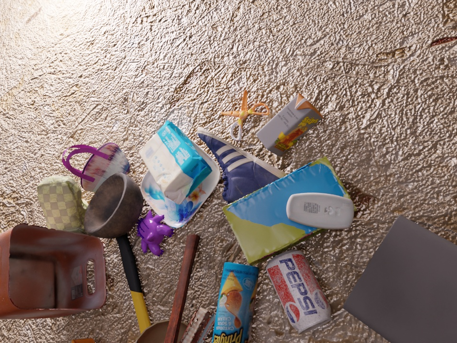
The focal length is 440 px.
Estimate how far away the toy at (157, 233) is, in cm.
101.2
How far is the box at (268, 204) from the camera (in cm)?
81.6
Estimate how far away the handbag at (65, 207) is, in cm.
110.4
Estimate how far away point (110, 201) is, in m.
1.011
